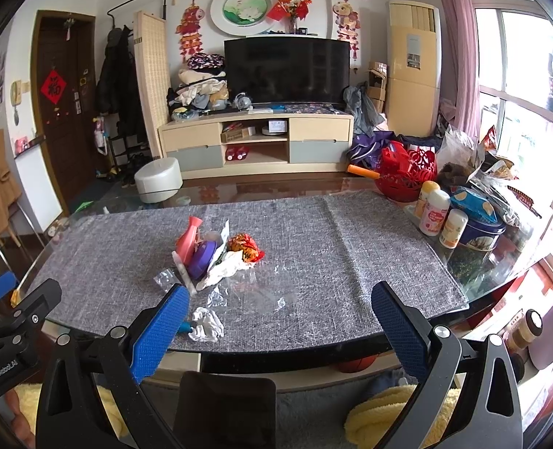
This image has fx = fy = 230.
Q1. Work out how far point column 322, row 46 is from the camera's viewpoint. Use inches. Digits only.
A1. 57.4

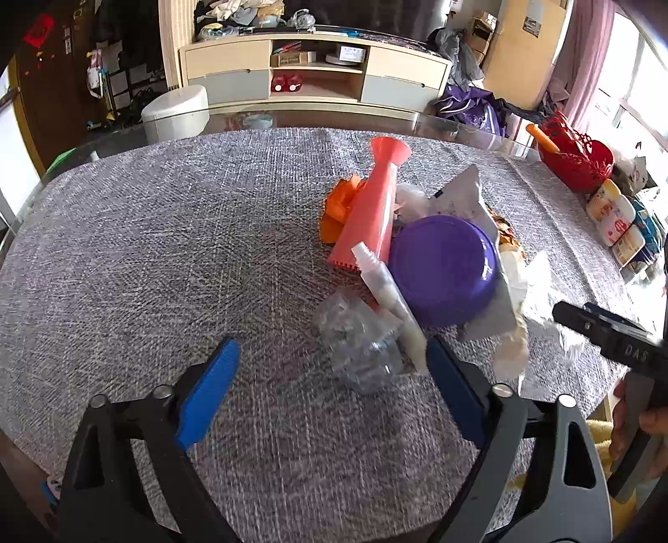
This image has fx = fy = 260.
Q2. Work out how far point column 168, row 300 is from the camera's viewpoint. Use inches. Digits only.
A2. 5.8

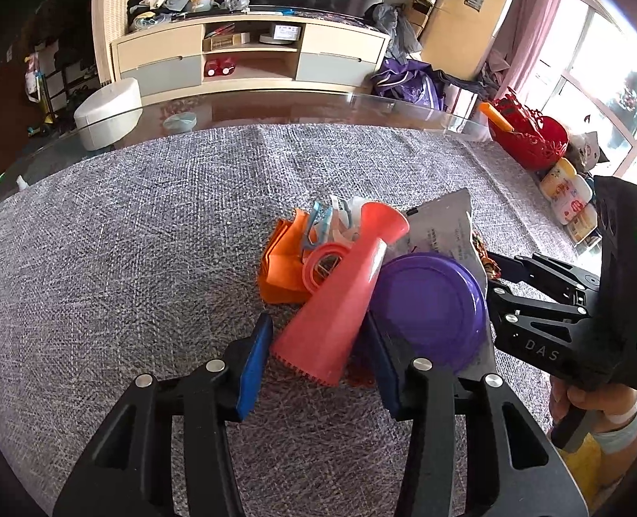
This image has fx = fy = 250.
Q3. Work out how far point column 289, row 47 is from the camera's viewpoint. Use inches. Digits only.
A3. 37.3

